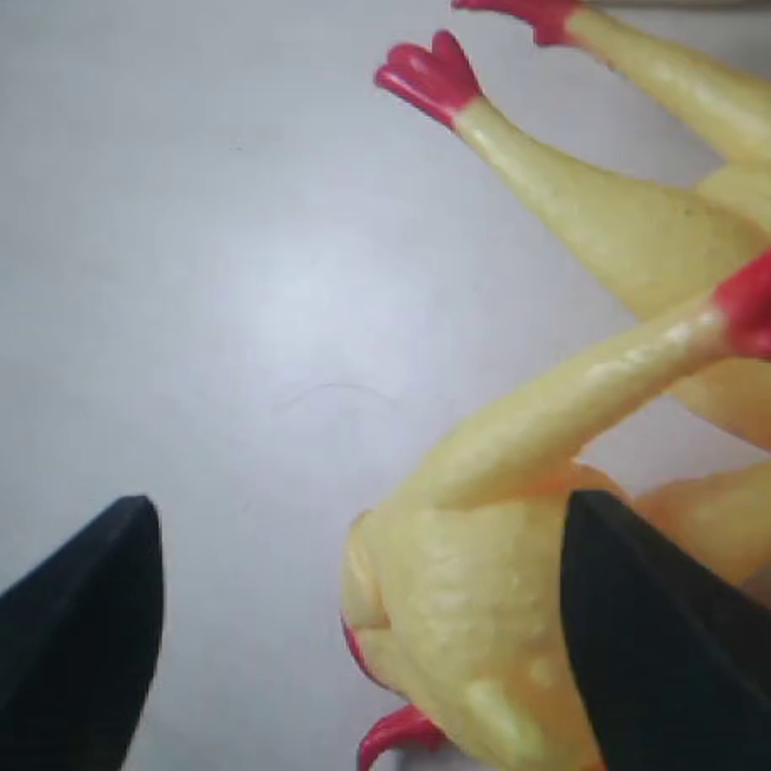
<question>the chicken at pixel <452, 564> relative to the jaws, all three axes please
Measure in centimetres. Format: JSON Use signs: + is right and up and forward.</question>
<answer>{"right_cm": 2.3, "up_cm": -5.1, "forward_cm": 6.7}</answer>
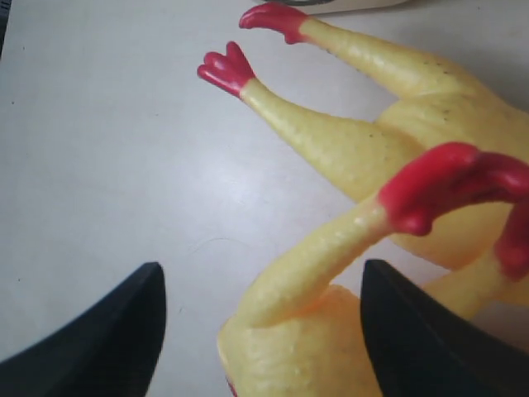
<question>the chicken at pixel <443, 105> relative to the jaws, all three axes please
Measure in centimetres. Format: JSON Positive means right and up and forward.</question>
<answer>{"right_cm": 7.6, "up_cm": 4.2, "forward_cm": 6.9}</answer>
